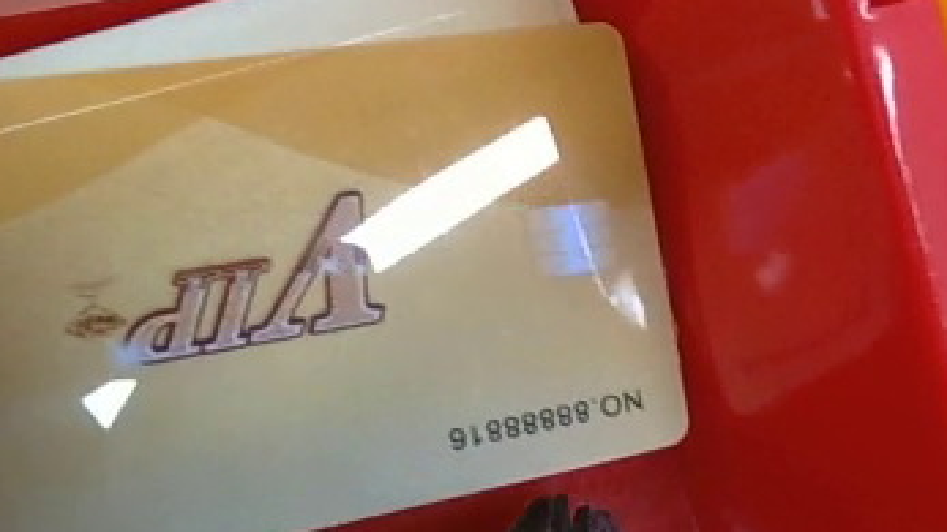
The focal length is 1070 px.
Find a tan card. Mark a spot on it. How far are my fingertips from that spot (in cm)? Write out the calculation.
Where the fingertips would meet: at (569, 526), depth ~ 14.8 cm
Tan card: at (214, 306), depth ~ 11.6 cm
Ahead = object depth - fingertip depth = 11.6 - 14.8 = -3.2 cm
Right of the fingertips ~ -3.7 cm
Down from the fingertips ~ -2.9 cm
Straight-line distance = sqrt(ahead**2 + right**2 + down**2) = sqrt((-3.2)**2 + (-3.7)**2 + (-2.9)**2) = 5.7 cm
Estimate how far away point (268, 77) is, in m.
0.12
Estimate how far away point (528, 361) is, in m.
0.13
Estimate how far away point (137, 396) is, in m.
0.11
